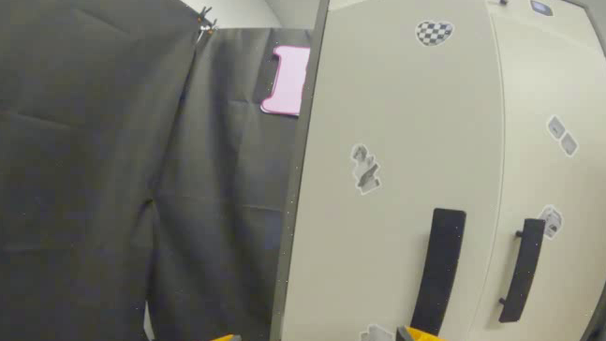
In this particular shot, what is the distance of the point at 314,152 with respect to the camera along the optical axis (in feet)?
1.50

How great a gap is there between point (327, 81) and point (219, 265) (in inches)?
32.98

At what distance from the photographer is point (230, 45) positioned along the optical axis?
1152mm

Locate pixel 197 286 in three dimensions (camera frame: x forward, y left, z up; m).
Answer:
(1.014, 0.408, -0.495)

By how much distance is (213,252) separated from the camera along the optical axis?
3.325ft

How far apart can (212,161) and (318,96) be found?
69.3 cm

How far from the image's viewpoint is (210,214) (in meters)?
1.04

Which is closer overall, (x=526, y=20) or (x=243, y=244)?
(x=526, y=20)

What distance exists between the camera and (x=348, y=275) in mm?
390

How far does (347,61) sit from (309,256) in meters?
0.35

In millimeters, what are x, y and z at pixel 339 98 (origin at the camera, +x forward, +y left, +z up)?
(444, -55, 125)

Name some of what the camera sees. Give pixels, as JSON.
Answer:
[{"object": "pale grey cabinet", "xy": [441, 210]}]

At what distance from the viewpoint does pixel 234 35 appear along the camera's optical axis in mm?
1153

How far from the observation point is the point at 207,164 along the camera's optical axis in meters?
1.06

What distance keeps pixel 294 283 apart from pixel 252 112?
782mm

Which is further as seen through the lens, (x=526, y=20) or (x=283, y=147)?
(x=283, y=147)

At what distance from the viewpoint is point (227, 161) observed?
3.549 feet
